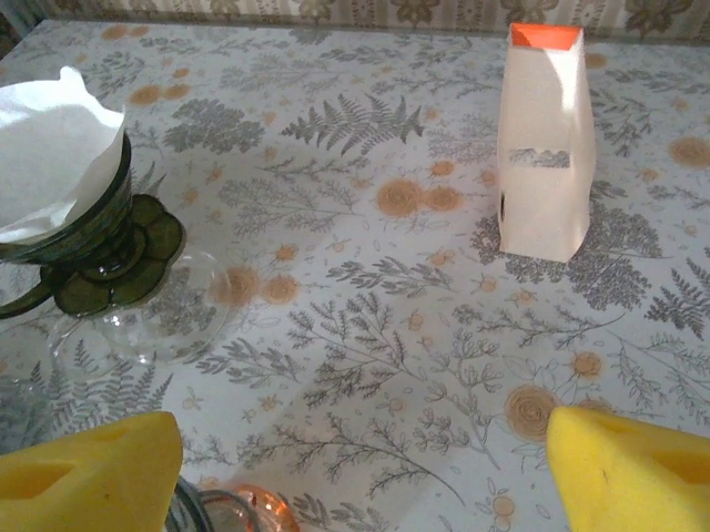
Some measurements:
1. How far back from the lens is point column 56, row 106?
Looking through the camera, point column 56, row 106 is about 22.4cm away.
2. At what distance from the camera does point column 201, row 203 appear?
From where the picture was taken, point column 201, row 203 is about 44.1cm away.
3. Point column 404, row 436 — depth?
The range from the camera to point column 404, row 436 is 30.6cm.
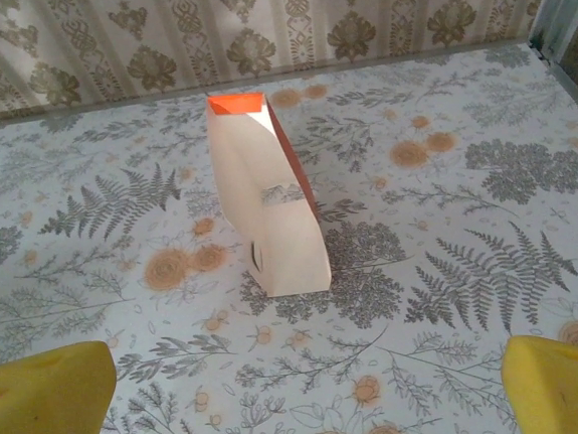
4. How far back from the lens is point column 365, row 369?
Looking through the camera, point column 365, row 369 is about 31.0cm away.
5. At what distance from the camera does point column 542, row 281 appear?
From where the picture was taken, point column 542, row 281 is about 33.0cm away.
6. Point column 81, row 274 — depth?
The range from the camera to point column 81, row 274 is 39.6cm.
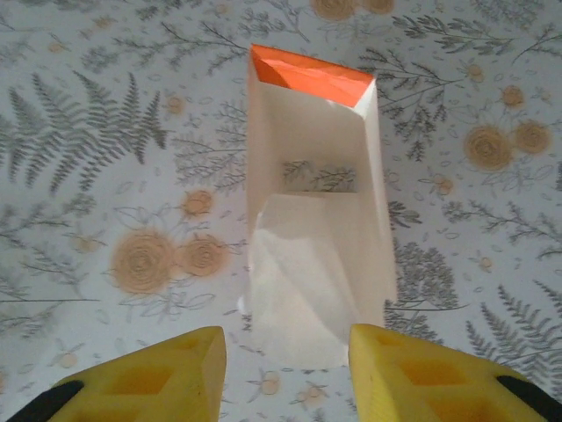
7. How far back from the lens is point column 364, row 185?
Looking through the camera, point column 364, row 185 is about 25.0cm away.
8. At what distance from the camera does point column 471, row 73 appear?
From where the picture was taken, point column 471, row 73 is about 29.3cm away.
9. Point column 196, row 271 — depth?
The range from the camera to point column 196, row 271 is 24.2cm.
